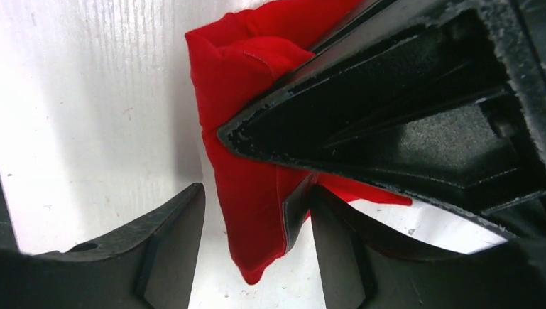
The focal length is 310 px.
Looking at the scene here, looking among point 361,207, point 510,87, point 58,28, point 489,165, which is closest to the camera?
point 510,87

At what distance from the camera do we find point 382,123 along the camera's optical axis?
8.6 cm

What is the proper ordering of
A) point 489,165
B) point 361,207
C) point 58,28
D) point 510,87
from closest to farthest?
point 510,87 < point 489,165 < point 58,28 < point 361,207

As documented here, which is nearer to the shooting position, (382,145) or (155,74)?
(382,145)

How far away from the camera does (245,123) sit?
0.096m

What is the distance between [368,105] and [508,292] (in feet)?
0.183

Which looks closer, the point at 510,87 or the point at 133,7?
the point at 510,87

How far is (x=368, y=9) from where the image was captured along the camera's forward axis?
0.312ft

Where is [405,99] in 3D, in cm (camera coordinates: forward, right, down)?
(8.0, 3.4, -1.4)

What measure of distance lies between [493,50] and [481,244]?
0.195 meters

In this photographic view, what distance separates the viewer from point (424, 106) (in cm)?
7.9

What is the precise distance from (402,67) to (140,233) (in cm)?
8.0

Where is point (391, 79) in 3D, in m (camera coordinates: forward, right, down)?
(0.078, 0.030, -0.019)

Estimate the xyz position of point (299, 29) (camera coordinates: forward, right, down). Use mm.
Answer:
(121, 11, -49)

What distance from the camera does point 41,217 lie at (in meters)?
0.150

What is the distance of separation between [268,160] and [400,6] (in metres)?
0.058

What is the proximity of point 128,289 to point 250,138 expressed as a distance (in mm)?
55

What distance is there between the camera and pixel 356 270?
80 mm

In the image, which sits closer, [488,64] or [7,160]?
[488,64]

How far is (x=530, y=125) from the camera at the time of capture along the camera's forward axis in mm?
69

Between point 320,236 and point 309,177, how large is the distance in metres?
0.024

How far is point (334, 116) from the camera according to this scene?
88 millimetres

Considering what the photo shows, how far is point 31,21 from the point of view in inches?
4.45
